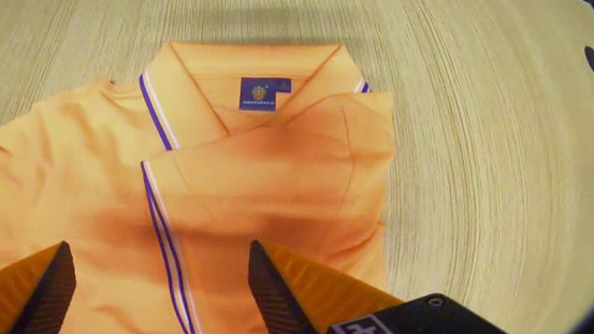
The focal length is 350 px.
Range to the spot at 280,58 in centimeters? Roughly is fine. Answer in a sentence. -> The spot at 280,58 sits about 27 centimetres away.
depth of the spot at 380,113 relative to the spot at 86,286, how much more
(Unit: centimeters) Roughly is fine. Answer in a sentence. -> I'd say 7 centimetres.
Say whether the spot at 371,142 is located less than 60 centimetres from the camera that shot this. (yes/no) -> yes
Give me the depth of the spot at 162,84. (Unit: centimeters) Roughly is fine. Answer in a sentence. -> The camera is 25 centimetres from the spot at 162,84.
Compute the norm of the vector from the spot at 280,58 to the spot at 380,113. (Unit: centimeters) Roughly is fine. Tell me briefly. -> Best guess: 10 centimetres.
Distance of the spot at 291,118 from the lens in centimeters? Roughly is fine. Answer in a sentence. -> Its depth is about 26 centimetres.
